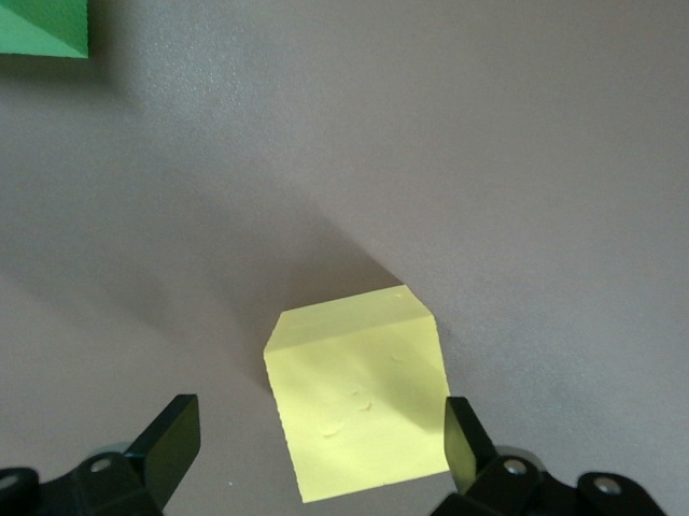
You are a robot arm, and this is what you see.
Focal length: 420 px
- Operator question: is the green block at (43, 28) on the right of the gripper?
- no
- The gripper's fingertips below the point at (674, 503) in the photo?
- no
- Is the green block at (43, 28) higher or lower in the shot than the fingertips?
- higher
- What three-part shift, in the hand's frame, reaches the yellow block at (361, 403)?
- 1.5 cm right, 1.3 cm up and 1.4 cm back
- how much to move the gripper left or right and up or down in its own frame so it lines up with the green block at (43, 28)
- 10.7 cm left and 15.3 cm up
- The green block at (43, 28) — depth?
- ~16.1 cm
